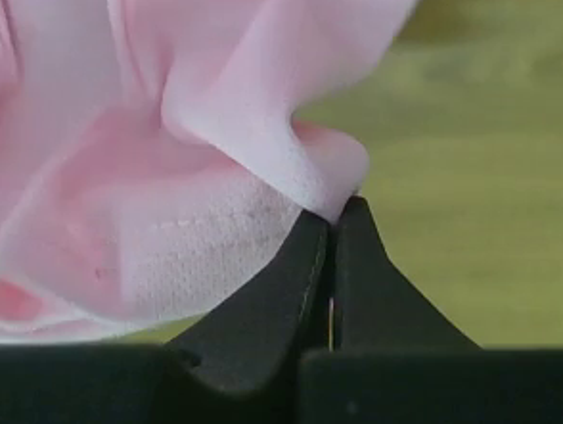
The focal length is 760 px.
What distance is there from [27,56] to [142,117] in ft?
0.126

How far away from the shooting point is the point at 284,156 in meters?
0.140

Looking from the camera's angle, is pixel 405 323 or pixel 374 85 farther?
pixel 374 85

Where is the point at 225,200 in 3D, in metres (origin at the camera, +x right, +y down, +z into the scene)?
(-0.011, -0.003, 0.160)

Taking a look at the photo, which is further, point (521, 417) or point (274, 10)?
point (274, 10)

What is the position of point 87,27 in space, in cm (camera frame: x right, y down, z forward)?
(-5.3, -5.1, 21.0)

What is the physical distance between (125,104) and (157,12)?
2.8 centimetres

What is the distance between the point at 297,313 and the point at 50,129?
0.149m

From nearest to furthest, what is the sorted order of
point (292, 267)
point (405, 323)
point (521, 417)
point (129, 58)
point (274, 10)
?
point (521, 417) < point (405, 323) < point (292, 267) < point (274, 10) < point (129, 58)

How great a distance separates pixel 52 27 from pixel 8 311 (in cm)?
7.7

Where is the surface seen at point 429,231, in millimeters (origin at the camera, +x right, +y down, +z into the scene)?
(46, 6, 231)

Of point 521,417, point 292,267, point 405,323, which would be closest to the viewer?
point 521,417

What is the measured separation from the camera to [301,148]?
138 millimetres

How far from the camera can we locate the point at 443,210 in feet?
0.737

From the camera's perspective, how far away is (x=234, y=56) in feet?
0.631

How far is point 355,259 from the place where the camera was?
0.111 meters

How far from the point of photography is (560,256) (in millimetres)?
223

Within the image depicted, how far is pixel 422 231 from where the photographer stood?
0.232 m

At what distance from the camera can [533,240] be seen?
8.74 inches

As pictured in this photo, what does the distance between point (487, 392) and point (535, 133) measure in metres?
0.178

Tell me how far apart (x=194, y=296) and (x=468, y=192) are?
90 millimetres

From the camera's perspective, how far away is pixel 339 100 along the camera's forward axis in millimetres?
210
